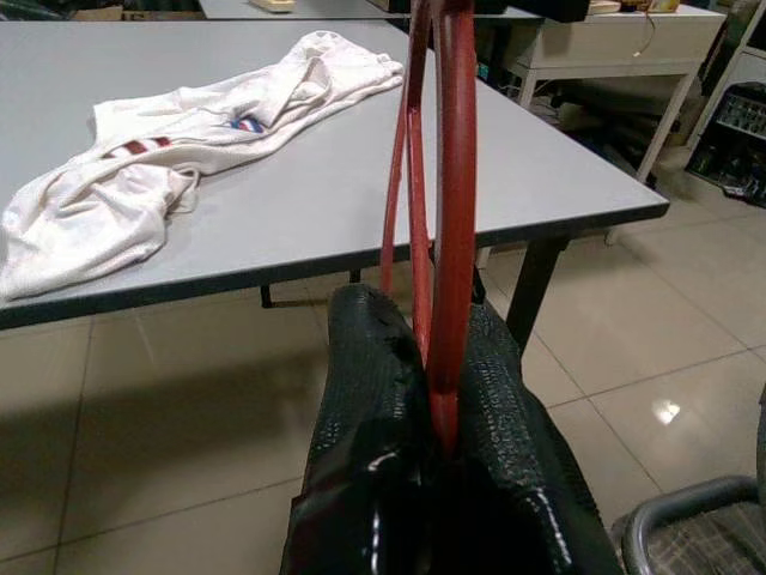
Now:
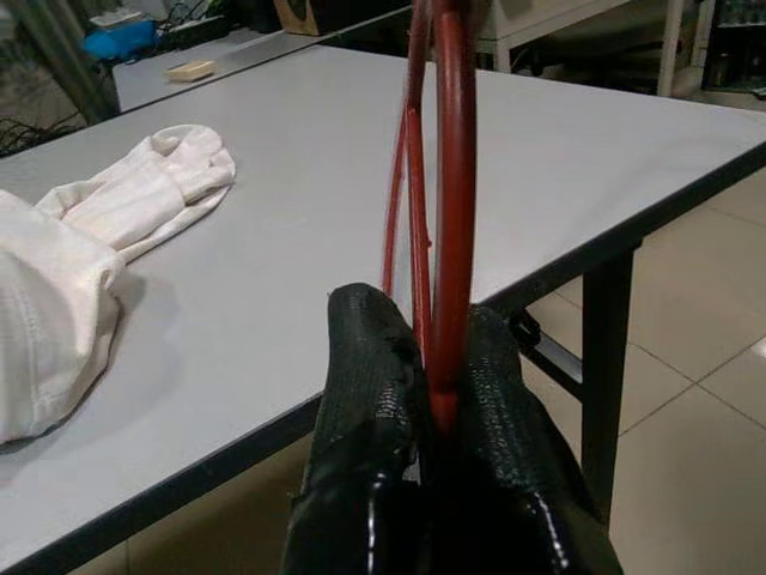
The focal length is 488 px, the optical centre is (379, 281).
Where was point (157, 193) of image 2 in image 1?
[267, 109]
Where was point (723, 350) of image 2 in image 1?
[617, 380]
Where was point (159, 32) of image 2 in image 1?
out of view
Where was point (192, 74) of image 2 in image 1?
[274, 6]
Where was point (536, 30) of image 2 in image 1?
[565, 72]
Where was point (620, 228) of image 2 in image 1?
[555, 230]
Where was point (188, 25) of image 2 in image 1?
out of view
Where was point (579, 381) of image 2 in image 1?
hidden
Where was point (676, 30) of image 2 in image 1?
[676, 111]
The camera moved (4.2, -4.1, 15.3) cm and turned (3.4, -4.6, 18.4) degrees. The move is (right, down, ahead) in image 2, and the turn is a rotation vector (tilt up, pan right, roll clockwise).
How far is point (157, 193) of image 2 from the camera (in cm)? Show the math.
In image 1: (267, 109)
Lens distortion: small
With the camera's turn undone = (267, 109) rotated by (-3.4, 4.6, -18.4) degrees = (266, 179)
Parallax in x = 266 - 157 = 109 px
Pixels from centre = 266 - 379 = -113 px
Depth = (focal length * move right - pixels from centre * move ahead) / parallax = (488 * 4.2 - (-113) * 15.3) / 109 = (2049.6 - (-1728.9)) / 109 = 3778.5 / 109 = 34.7 cm
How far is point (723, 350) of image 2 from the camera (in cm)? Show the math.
In image 1: (617, 380)
Lens distortion: small
With the camera's turn undone = (617, 380) rotated by (-3.4, 4.6, -18.4) degrees = (695, 324)
Parallax in x = 695 - 723 = -28 px
Pixels from centre = 695 - 379 = 316 px
Depth = (focal length * move right - pixels from centre * move ahead) / parallax = (488 * 4.2 - 316 * 15.3) / (-28) = (2049.6 - 4834.8) / (-28) = -2785.2 / (-28) = 99.5 cm
